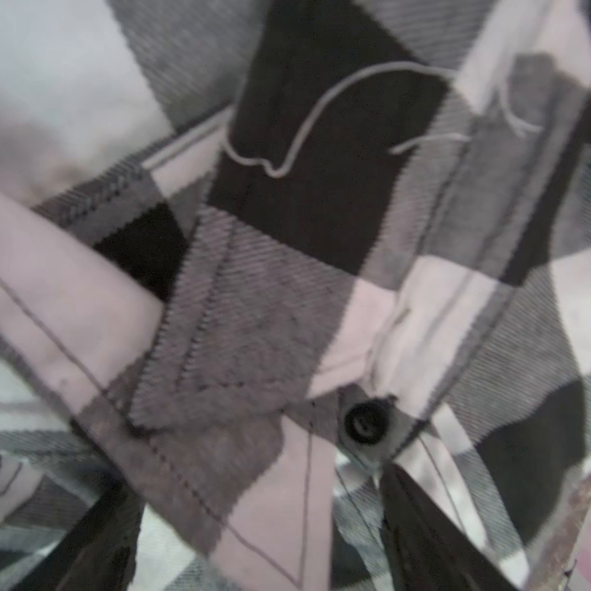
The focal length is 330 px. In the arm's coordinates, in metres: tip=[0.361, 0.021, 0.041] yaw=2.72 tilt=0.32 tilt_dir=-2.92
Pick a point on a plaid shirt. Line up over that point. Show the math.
Plaid shirt: at (415, 146)
Spot straight below the gripper: (264, 485)
Gap right in the image ≈ 0.030 m
Gap up in the image ≈ 0.084 m
Image right, in the arm's axes = (cos(yaw), sin(yaw)) = (cos(2.72), sin(2.72)) = (-0.912, 0.409)
Image up, in the arm's axes = (-sin(yaw), cos(yaw)) = (-0.409, -0.912)
Move = gap right × image right + gap up × image up = 0.030 × (-0.912, 0.409) + 0.084 × (-0.409, -0.912) = (-0.062, -0.064) m
Goal = tip + move = (0.361, 0.021) + (-0.062, -0.064) = (0.299, -0.043) m
Distance to move = √((-0.062)² + (-0.064)²) = 0.089 m
Already lined up (within 0.02 m)? 0.089 ≥ 0.02, so no
